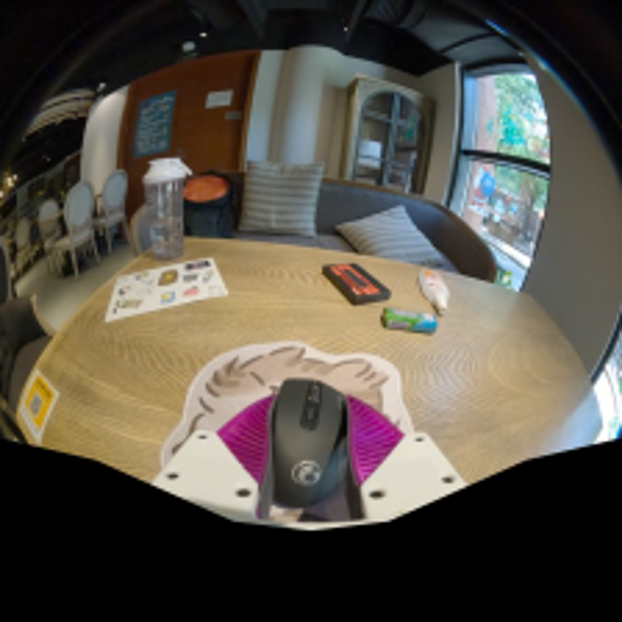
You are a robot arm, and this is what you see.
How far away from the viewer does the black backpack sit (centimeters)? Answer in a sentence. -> In camera coordinates, the black backpack has a depth of 110cm.
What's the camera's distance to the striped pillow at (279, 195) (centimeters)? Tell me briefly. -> The depth of the striped pillow at (279, 195) is 120cm.
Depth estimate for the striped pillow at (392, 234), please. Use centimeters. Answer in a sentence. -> The distance between the lens and the striped pillow at (392, 234) is 118cm.
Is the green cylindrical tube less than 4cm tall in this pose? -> yes
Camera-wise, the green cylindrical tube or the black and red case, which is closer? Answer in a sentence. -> Of the green cylindrical tube and the black and red case, the lower depth value goes to the green cylindrical tube.
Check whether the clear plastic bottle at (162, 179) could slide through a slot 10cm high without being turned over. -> no
